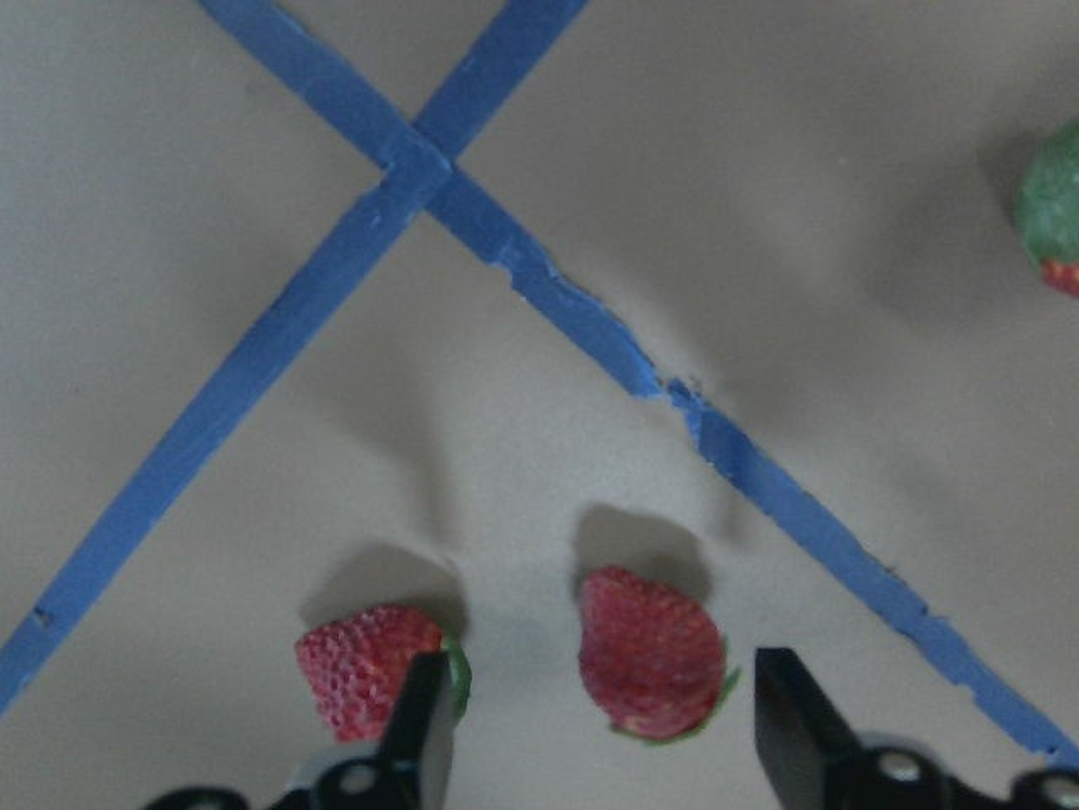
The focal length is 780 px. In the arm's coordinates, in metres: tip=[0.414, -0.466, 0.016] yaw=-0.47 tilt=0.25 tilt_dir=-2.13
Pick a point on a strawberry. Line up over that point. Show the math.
Strawberry: pixel (653, 657)
Spot straight below the gripper: (601, 689)
Offset right in the image ≈ 0.011 m
Offset up in the image ≈ 0.008 m
Image right, in the arm's axes = (cos(yaw), sin(yaw)) = (cos(-0.47), sin(-0.47)) = (0.892, -0.453)
Image up, in the arm's axes = (-sin(yaw), cos(yaw)) = (0.453, 0.892)
Move = offset right × image right + offset up × image up = 0.011 × (0.892, -0.453) + 0.008 × (0.453, 0.892) = (0.013, 0.002) m
Target = tip + move = (0.414, -0.466) + (0.013, 0.002) = (0.427, -0.464) m
Distance to move = √(0.013² + 0.002²) = 0.013 m
Lined up before moving (within 0.02 m)? 0.013 < 0.02, so yes
